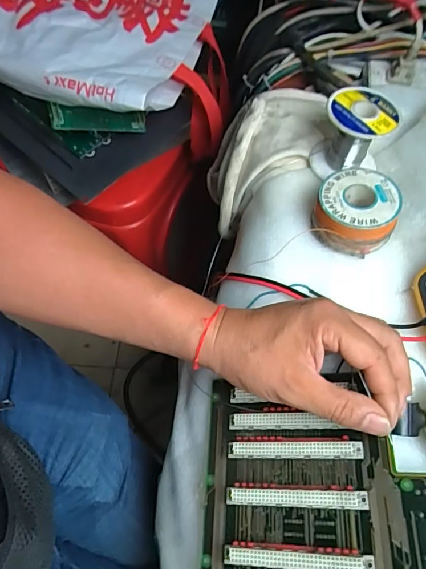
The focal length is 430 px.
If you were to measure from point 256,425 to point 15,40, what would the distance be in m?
0.514

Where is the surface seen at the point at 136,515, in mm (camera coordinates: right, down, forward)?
(-74, 224, 416)

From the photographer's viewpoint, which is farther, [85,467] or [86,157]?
[86,157]

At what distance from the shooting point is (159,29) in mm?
573

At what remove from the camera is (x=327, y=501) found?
27.3 centimetres

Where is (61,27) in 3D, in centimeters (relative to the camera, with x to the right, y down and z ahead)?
(-18.4, -31.4, 53.4)

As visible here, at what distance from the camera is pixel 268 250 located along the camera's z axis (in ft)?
1.272

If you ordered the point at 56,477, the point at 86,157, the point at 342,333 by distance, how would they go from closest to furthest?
the point at 342,333 → the point at 56,477 → the point at 86,157

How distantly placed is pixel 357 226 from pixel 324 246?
3.7 centimetres

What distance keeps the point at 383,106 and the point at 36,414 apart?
0.417 metres

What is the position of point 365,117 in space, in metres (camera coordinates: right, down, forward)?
(0.133, -0.146, 0.378)

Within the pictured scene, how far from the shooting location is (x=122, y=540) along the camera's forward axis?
41.0 centimetres

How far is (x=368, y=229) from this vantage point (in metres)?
0.353

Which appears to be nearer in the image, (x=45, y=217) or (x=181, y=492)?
(x=45, y=217)

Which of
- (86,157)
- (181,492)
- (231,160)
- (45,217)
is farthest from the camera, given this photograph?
(86,157)

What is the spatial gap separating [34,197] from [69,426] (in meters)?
0.214

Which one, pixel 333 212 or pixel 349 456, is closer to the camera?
pixel 349 456

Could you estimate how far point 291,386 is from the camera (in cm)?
27.4

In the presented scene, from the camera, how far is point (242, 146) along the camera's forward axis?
1.525 feet

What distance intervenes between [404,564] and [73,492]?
0.279 meters

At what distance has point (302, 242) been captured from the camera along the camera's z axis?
384 mm

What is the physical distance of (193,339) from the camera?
0.300m

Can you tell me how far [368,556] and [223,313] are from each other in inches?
6.92
